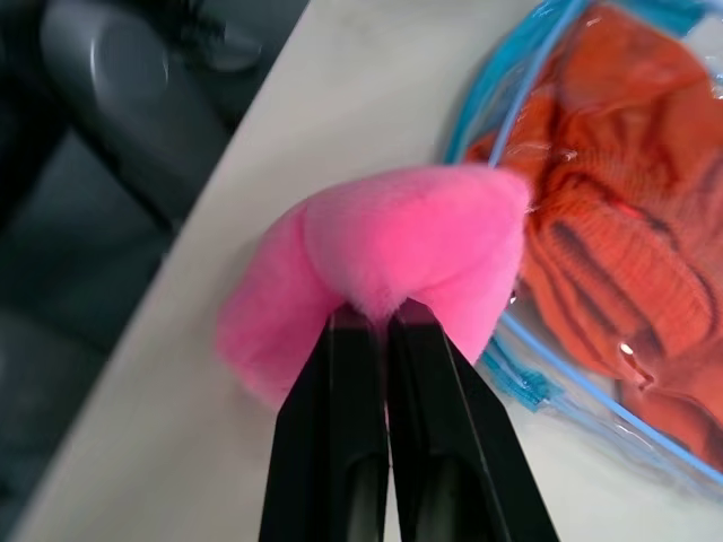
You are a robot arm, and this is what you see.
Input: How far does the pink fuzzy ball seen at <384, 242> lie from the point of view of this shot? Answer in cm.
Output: 8.7 centimeters
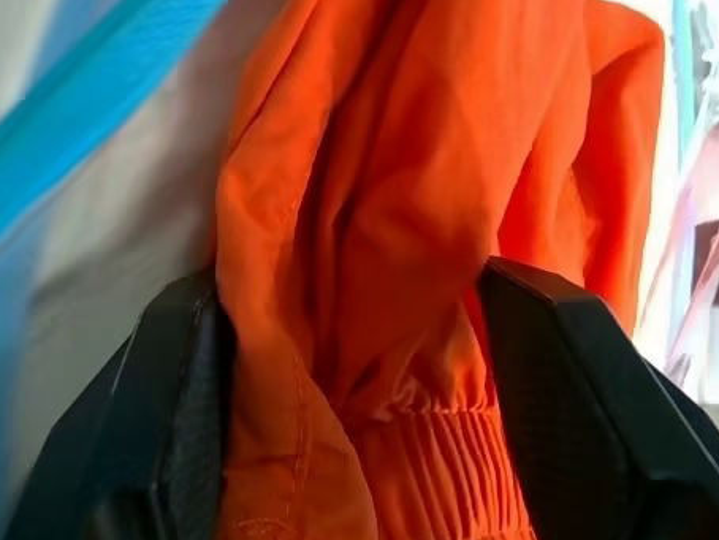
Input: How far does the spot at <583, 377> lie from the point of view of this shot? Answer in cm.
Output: 7.0 centimeters
